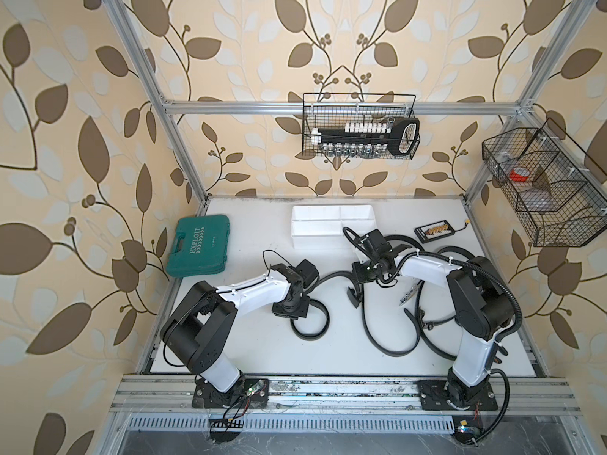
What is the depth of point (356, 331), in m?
0.868
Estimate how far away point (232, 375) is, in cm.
62.9
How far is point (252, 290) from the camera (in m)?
0.546
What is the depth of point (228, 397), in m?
0.654
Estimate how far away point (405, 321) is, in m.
0.889
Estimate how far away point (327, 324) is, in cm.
84.8
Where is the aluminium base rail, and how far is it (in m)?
(289, 396), 0.765 m
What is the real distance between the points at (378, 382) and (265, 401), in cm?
31.3
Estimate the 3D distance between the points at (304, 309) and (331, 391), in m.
0.229
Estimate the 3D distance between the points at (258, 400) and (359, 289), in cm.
43.1
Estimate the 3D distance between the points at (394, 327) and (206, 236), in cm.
72.9
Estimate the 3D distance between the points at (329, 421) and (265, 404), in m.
0.173
